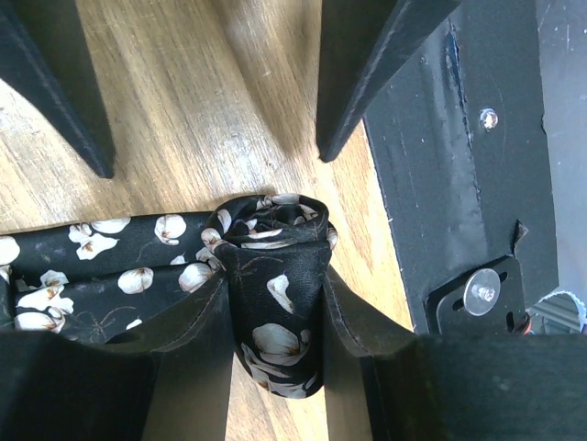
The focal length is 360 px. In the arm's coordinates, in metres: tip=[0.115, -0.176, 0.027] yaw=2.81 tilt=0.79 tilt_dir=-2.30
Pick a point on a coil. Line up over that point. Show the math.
Coil: pixel (273, 241)
Going straight down, the gripper lands at: (280, 270)
Offset right in the picture ≈ -0.013 m
Offset up in the picture ≈ 0.019 m
Picture right, in the arm's axes = (cos(yaw), sin(yaw)) = (cos(2.81), sin(2.81)) = (-0.946, 0.326)
Picture up, in the arm's axes = (-sin(yaw), cos(yaw)) = (-0.326, -0.946)
Move = offset right × picture right + offset up × picture up = -0.013 × (-0.946, 0.326) + 0.019 × (-0.326, -0.946) = (0.006, -0.022) m
Goal = tip + move = (0.115, -0.176) + (0.006, -0.022) = (0.121, -0.198) m
Length of the move = √(0.006² + (-0.022)²) = 0.023 m
Lined up before the move (within 0.02 m)? 0.023 ≥ 0.02, so no
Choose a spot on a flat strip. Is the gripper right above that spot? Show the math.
Flat strip: pixel (92, 266)
Going straight down, the gripper lands at: (280, 270)
Offset right in the picture ≈ -0.071 m
Offset up in the picture ≈ 0.005 m
Picture right, in the arm's axes = (cos(yaw), sin(yaw)) = (cos(2.81), sin(2.81)) = (-0.946, 0.326)
Picture up, in the arm's axes = (-sin(yaw), cos(yaw)) = (-0.326, -0.946)
Move = offset right × picture right + offset up × picture up = -0.071 × (-0.946, 0.326) + 0.005 × (-0.326, -0.946) = (0.066, -0.028) m
Goal = tip + move = (0.115, -0.176) + (0.066, -0.028) = (0.181, -0.204) m
Length of the move = √(0.066² + (-0.028)²) = 0.072 m
Lined up (within 0.02 m)? 0.072 ≥ 0.02, so no
